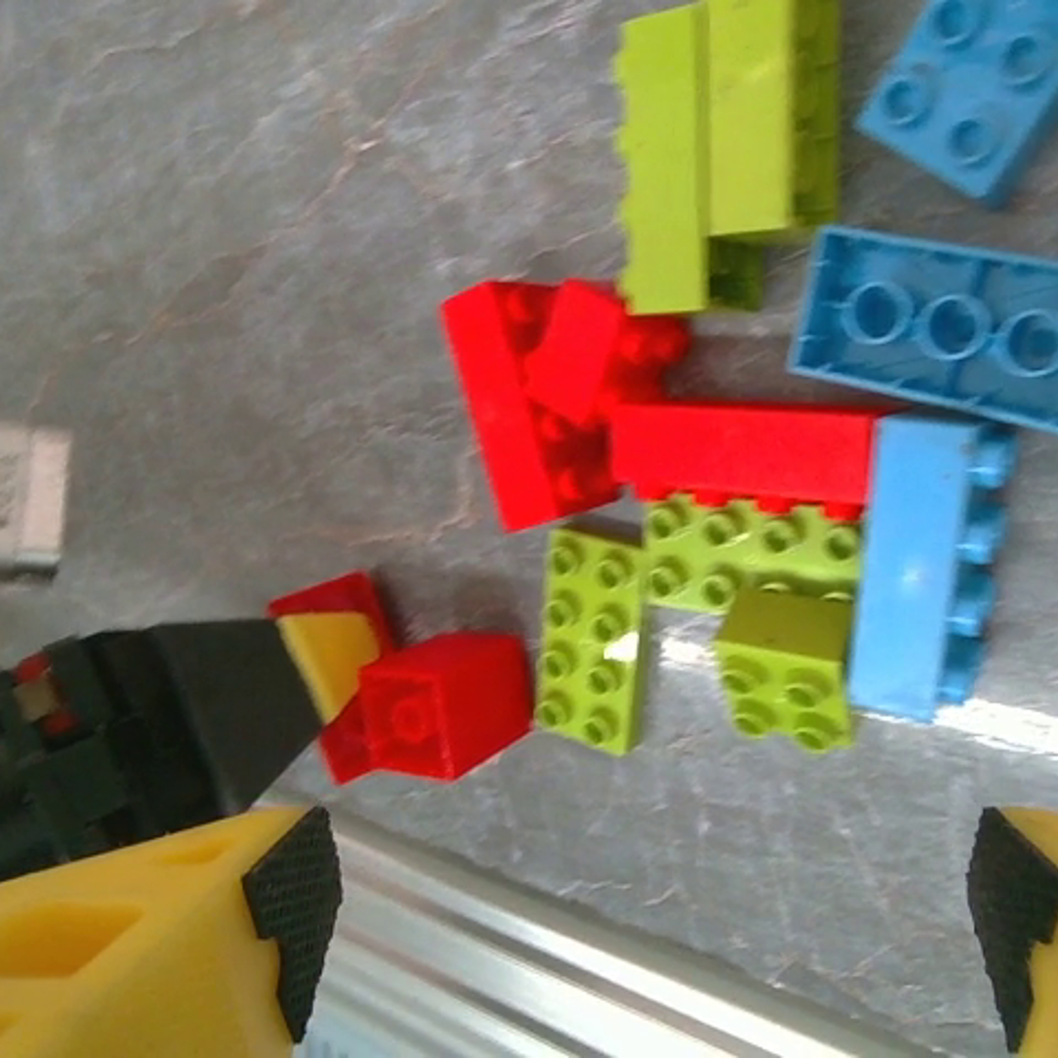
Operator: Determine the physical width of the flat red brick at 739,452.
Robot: 2.0 centimeters
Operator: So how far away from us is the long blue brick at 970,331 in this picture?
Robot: 17.7 centimeters
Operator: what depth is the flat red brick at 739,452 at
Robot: 19.3 centimeters
